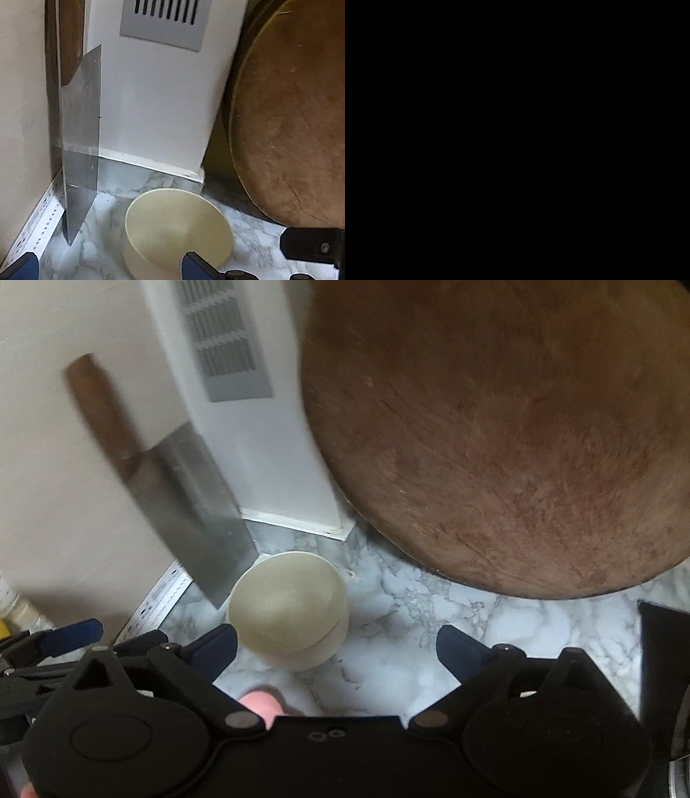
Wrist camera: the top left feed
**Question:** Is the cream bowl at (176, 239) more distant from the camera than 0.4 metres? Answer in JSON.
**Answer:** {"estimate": false}

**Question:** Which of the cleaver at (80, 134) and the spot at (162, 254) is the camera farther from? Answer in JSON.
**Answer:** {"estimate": "spot at (162, 254)"}

